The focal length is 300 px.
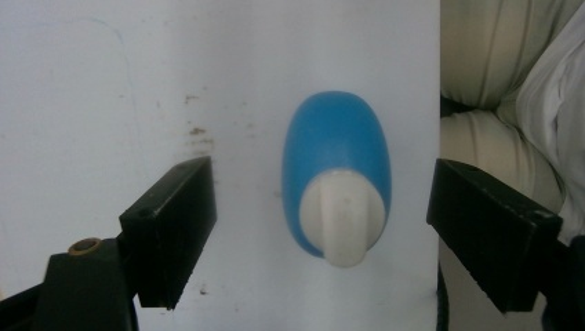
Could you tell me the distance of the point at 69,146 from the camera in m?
0.313

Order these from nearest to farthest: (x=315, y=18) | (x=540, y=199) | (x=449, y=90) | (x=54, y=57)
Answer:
(x=315, y=18) → (x=54, y=57) → (x=540, y=199) → (x=449, y=90)

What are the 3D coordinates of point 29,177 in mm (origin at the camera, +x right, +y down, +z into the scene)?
(-286, 12, 322)

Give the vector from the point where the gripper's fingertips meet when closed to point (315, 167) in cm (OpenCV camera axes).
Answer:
(0.0, -0.7, 1.4)

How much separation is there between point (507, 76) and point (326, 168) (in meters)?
0.384

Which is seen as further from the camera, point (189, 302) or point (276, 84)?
point (189, 302)

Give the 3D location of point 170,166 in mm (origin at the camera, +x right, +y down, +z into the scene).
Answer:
(-127, 0, 309)

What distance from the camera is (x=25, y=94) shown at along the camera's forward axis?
0.306 m

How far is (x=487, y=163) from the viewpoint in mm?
375

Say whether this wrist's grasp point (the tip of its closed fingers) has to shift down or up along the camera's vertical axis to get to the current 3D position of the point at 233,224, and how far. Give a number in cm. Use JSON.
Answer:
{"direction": "down", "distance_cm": 5.4}

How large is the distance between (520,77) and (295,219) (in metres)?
0.398

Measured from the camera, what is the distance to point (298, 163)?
134 millimetres

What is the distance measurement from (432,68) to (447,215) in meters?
0.226

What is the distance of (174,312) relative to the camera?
341mm

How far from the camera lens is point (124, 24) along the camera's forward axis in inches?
11.27

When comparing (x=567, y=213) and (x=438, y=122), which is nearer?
(x=438, y=122)

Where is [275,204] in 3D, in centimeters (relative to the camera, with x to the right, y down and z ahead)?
(-1.8, 4.0, 31.1)

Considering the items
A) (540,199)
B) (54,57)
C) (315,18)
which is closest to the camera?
(315,18)

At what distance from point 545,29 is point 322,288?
0.394m

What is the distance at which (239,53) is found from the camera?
285 millimetres

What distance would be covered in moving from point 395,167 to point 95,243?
10.65 inches

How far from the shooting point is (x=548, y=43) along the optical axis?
0.352 meters

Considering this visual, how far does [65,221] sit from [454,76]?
51.2 centimetres

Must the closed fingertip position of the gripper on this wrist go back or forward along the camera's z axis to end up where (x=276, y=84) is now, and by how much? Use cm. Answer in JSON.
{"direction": "forward", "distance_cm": 17.4}

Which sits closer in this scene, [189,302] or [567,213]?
[189,302]

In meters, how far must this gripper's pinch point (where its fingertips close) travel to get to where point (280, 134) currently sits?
0.188

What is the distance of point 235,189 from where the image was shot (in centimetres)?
31.0
